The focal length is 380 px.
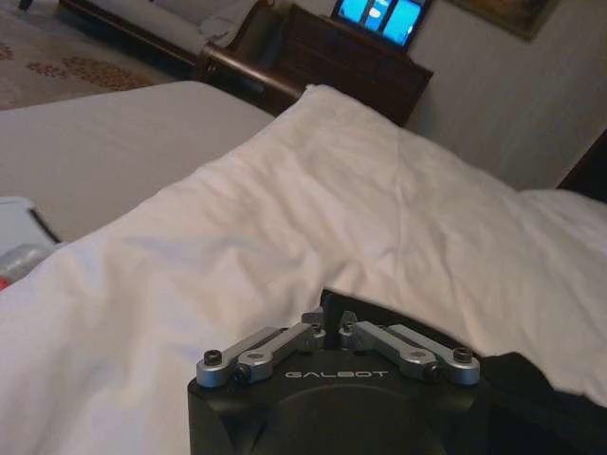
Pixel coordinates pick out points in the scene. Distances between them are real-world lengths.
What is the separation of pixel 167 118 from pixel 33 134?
1.290 feet

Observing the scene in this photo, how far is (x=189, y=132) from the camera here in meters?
1.034

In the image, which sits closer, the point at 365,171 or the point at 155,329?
the point at 155,329

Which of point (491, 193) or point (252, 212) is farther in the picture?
point (491, 193)

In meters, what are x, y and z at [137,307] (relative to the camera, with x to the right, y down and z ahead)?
(-0.124, 0.054, 0.274)

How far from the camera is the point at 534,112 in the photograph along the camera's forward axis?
10.419 ft

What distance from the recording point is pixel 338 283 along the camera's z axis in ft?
1.274

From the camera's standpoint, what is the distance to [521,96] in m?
3.141

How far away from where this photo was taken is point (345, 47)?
275.5cm

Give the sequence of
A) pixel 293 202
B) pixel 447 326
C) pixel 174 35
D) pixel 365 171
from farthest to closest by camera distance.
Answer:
pixel 174 35 → pixel 365 171 → pixel 293 202 → pixel 447 326

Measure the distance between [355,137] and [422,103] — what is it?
2647 mm

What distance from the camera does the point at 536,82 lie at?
121.24 inches

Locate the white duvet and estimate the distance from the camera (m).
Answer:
(379, 209), 0.584 m

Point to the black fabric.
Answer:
(531, 389)

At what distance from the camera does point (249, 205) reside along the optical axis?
0.450 meters

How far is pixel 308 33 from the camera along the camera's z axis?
2757 mm

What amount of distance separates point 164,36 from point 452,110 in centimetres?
241.3

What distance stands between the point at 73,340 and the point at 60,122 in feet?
2.394

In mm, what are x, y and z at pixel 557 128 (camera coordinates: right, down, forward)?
(2154, -913, 3194)
